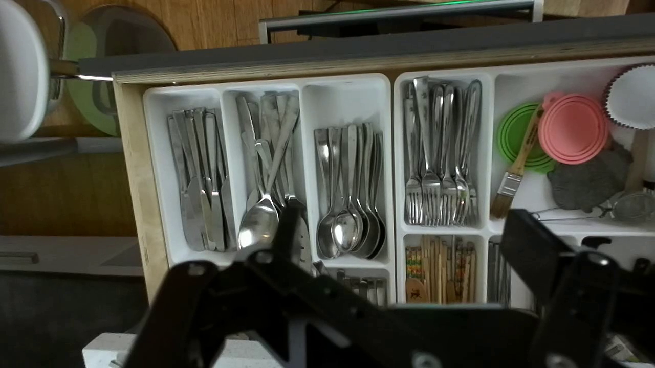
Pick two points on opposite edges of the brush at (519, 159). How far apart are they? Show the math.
Actual size: about 16.2 cm
Opposite edges: (495, 217), (542, 107)
Apparent size = sqrt((542 - 495)^2 + (217 - 107)^2) = 120 px
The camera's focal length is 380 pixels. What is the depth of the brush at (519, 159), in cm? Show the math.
Distance from the camera = focal length * actual size / apparent size = 380 * 16.2 / 120 = 51.3 cm
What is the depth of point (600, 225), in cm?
50.5
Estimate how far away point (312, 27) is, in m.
0.483
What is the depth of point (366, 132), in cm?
55.6
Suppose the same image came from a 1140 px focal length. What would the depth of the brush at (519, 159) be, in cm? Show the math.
Distance from the camera = focal length * actual size / apparent size = 1140 * 16.2 / 120 = 153.9 cm
